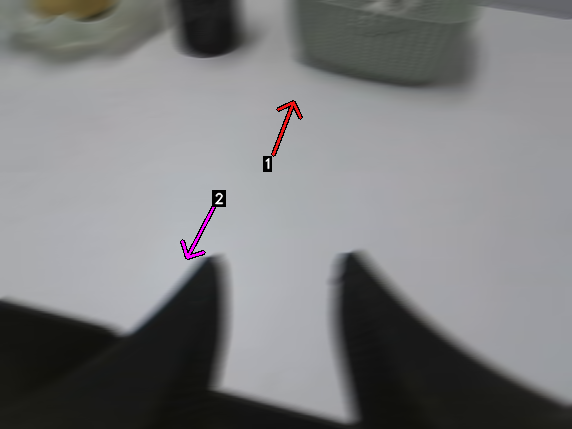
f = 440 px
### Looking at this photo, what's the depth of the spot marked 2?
Approximately 0.373 meters

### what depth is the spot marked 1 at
Approximately 0.488 meters

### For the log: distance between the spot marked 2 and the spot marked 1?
Approximately 0.215 meters

